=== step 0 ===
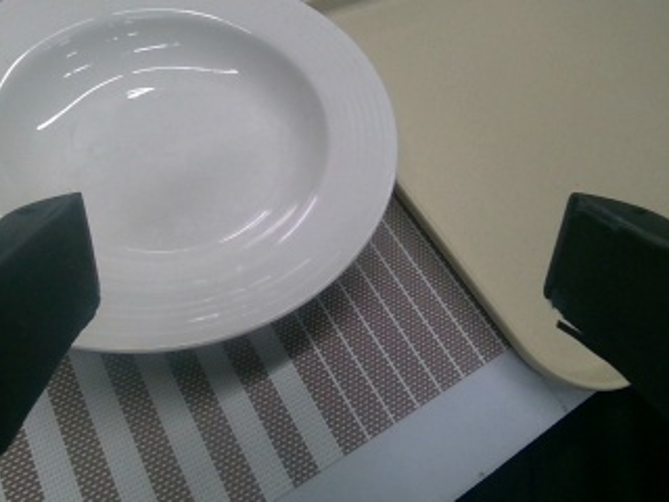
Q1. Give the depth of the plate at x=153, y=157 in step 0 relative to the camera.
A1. 21.6cm.

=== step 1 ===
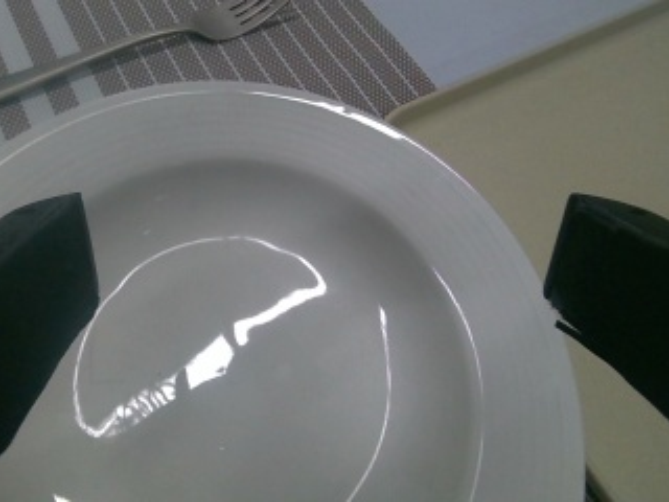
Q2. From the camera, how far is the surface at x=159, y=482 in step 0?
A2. About 16.0cm from the camera.

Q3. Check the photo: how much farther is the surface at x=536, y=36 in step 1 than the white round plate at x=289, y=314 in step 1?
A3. Roughly 10.4cm.

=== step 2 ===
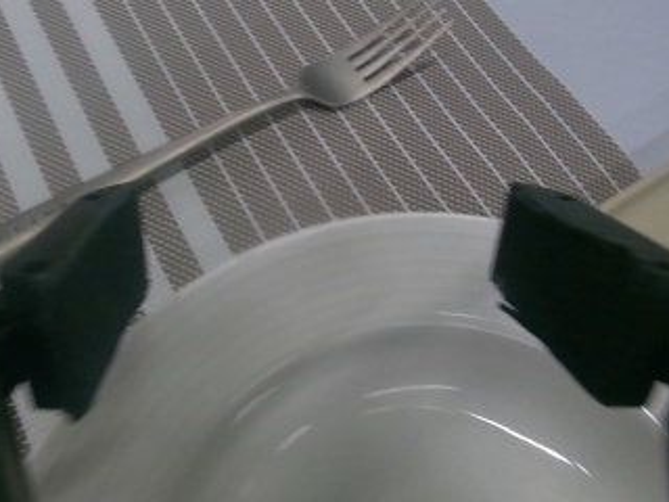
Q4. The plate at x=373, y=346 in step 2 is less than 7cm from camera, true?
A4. no

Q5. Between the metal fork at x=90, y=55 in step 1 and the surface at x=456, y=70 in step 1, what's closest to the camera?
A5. The metal fork at x=90, y=55 in step 1 is closest.

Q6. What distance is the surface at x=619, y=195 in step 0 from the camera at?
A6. 26.6cm.

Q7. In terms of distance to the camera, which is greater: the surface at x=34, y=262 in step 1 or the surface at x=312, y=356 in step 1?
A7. The surface at x=312, y=356 in step 1 is farther.

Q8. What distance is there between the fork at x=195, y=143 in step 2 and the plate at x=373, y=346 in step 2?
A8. ~9.5cm

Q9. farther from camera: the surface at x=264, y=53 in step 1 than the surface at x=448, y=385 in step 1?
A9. yes

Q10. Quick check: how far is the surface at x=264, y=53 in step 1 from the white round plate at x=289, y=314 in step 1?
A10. It's about 13.8cm.

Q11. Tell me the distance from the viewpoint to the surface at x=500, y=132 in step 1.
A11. Approximately 23.0cm.

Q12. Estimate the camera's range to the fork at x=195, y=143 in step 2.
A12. Somewhere near 16.0cm.

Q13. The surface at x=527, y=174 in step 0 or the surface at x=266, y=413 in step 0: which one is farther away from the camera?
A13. The surface at x=527, y=174 in step 0.

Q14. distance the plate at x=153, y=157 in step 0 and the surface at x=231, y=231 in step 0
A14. About 5.6cm, straight-line.

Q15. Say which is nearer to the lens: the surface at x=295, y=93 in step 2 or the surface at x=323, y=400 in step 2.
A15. The surface at x=323, y=400 in step 2.

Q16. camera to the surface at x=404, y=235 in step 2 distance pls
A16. 12.3cm from the camera.

